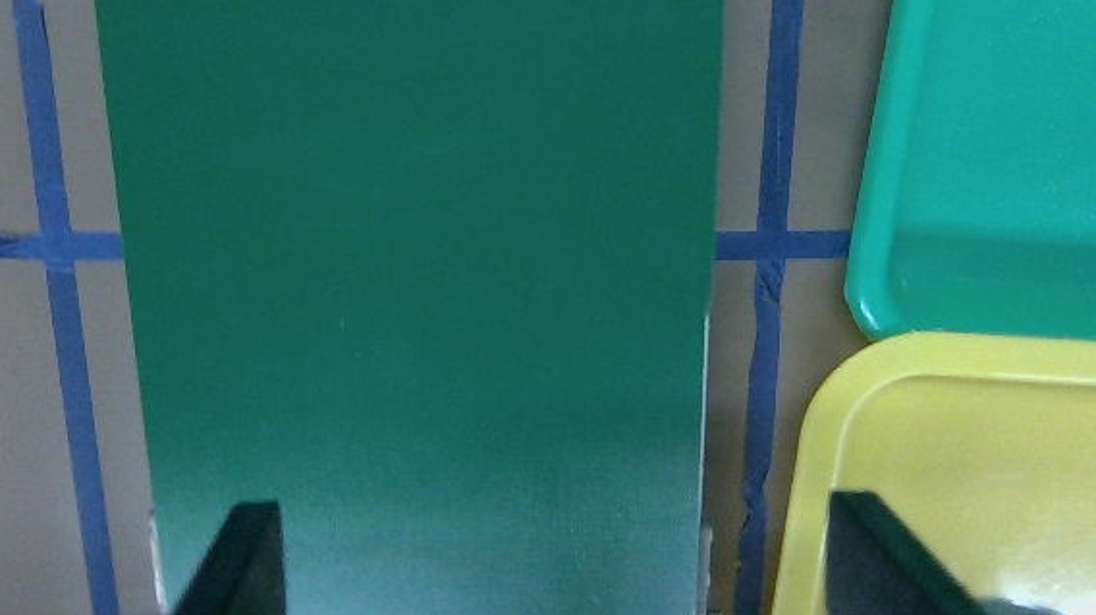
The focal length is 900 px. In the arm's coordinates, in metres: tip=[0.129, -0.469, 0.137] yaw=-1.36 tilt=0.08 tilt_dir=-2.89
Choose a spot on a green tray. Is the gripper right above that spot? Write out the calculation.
Green tray: pixel (973, 240)
Spot straight below the gripper: (527, 360)
Offset right in the image: about 0.149 m
Offset up in the image: about 0.011 m
Image right, in the arm's axes = (cos(yaw), sin(yaw)) = (cos(-1.36), sin(-1.36)) = (0.209, -0.978)
Image up, in the arm's axes = (-sin(yaw), cos(yaw)) = (0.978, 0.209)
Move = offset right * image right + offset up * image up = 0.149 * (0.209, -0.978) + 0.011 * (0.978, 0.209) = (0.042, -0.143) m
Goal = tip + move = (0.129, -0.469) + (0.042, -0.143) = (0.171, -0.612) m
Length of the move = sqrt(0.042^2 + (-0.143)^2) = 0.149 m
Lined up (within 0.02 m)? 0.149 >= 0.02, so no
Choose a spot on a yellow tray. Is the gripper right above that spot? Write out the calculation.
Yellow tray: pixel (969, 428)
Spot straight below the gripper: (527, 360)
Offset right in the image: about 0.156 m
Offset up in the image: about -0.057 m
Image right, in the arm's axes = (cos(yaw), sin(yaw)) = (cos(-1.36), sin(-1.36)) = (0.209, -0.978)
Image up, in the arm's axes = (-sin(yaw), cos(yaw)) = (0.978, 0.209)
Move = offset right * image right + offset up * image up = 0.156 * (0.209, -0.978) + (-0.057) * (0.978, 0.209) = (-0.023, -0.164) m
Goal = tip + move = (0.129, -0.469) + (-0.023, -0.164) = (0.106, -0.633) m
Length of the move = sqrt((-0.023)^2 + (-0.164)^2) = 0.166 m
Lined up (within 0.02 m)? 0.166 >= 0.02, so no
